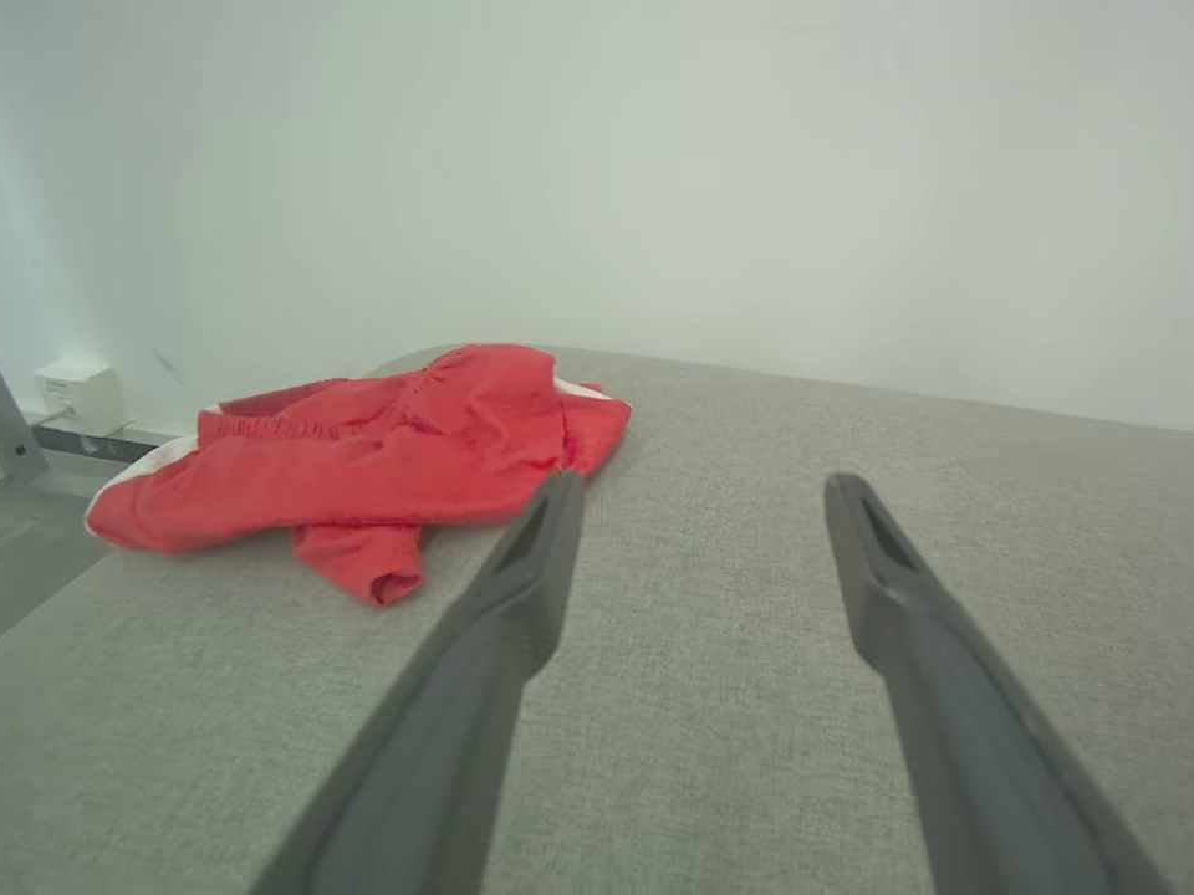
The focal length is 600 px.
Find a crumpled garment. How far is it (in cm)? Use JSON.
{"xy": [383, 448], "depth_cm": 29.5}
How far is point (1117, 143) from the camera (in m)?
0.52
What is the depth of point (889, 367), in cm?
65.0
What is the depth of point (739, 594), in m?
0.26
